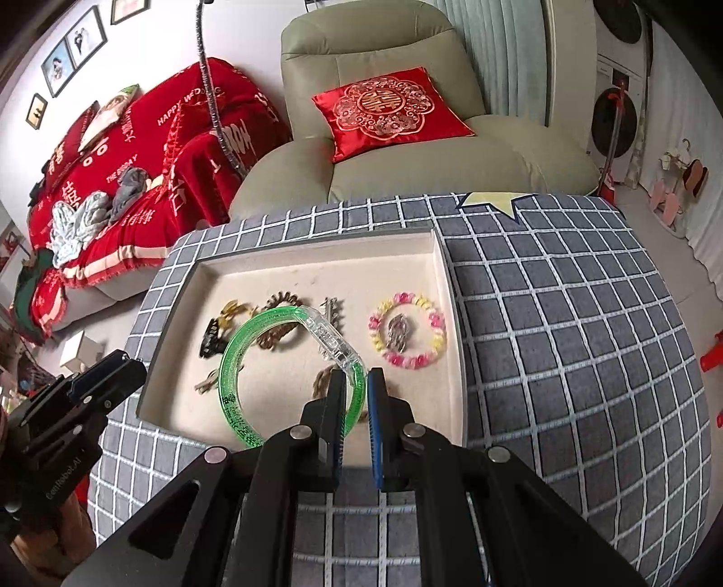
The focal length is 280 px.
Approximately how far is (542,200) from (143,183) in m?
1.609

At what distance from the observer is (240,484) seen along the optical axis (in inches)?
2.50

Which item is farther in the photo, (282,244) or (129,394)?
(282,244)

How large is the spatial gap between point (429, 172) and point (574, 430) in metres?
0.558

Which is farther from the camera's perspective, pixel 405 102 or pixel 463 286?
pixel 405 102

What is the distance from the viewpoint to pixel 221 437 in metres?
0.207

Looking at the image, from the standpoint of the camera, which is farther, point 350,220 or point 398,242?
point 350,220

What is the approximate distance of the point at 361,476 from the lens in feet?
0.572

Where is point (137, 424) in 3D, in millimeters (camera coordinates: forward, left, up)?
(228, 250, -134)

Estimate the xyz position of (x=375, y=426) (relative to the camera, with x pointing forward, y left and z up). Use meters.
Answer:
(0.083, -0.007, -0.038)

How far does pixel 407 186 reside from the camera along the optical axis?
0.539 meters

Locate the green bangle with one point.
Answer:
[253, 361]

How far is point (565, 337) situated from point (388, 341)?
0.165 metres

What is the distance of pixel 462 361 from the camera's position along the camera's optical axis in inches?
7.00

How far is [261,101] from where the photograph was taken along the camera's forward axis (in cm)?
102.4

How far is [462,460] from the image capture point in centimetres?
7.0

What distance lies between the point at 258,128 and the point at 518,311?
1.241 meters

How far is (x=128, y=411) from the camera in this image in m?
0.240
